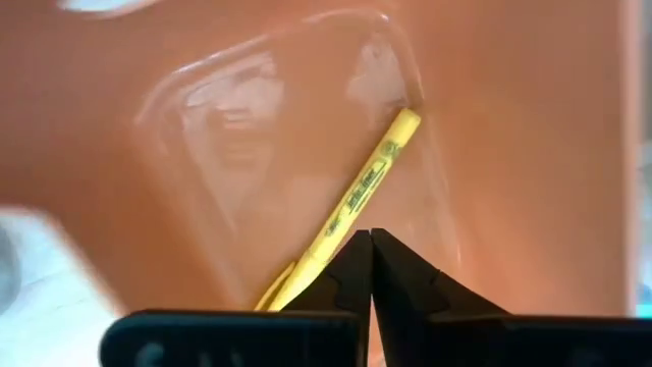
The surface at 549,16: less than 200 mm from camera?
yes
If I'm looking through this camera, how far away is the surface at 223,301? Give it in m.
That's 0.144 m.
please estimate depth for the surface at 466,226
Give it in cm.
14.8 cm from the camera.
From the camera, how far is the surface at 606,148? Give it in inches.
That's 2.8 in.
